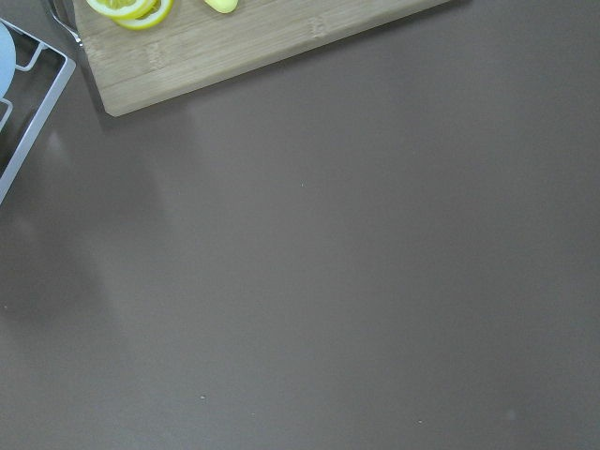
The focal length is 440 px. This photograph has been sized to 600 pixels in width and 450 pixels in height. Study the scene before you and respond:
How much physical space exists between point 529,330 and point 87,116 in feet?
1.369

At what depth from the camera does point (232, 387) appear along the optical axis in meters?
0.374

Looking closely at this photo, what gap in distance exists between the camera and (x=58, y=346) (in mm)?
373

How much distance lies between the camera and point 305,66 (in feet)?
1.207

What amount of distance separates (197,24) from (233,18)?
0.030 m

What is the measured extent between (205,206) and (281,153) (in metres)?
0.079

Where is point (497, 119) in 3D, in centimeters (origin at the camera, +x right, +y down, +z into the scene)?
(16.6, -9.1, 36.8)

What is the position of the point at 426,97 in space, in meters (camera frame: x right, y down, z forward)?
(0.106, -0.110, 0.368)

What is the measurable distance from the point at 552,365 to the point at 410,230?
0.554ft

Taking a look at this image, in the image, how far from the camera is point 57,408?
0.374 metres

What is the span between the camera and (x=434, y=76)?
1.205 feet

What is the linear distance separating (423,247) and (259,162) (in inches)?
6.18

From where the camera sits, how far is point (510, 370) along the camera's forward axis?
0.373 meters

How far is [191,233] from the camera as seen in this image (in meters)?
0.371

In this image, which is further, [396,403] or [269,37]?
[396,403]

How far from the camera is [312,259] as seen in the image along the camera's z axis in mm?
371

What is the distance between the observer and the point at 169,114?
36.9 cm

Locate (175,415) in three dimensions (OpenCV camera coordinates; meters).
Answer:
(-0.107, 0.162, 0.374)

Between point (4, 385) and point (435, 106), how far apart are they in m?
0.440

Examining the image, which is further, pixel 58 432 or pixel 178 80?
pixel 58 432
